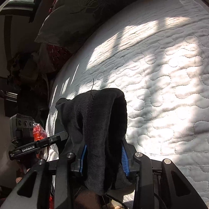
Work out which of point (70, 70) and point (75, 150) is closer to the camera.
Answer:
Point (75, 150)
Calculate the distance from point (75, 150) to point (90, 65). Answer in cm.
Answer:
22 cm
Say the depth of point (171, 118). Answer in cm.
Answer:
9 cm
